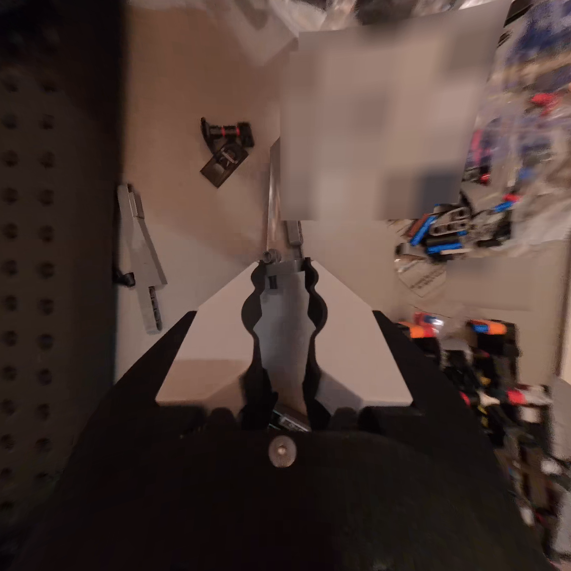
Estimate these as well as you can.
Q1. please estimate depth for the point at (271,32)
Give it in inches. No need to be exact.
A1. 7 in.

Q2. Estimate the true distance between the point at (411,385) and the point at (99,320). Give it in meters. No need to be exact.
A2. 0.18 m.

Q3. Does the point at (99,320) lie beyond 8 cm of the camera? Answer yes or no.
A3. Yes.

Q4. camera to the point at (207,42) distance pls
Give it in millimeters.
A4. 166 mm.

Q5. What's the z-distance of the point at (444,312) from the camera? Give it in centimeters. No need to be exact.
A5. 18 cm.

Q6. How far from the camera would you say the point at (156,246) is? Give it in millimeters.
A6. 171 mm.

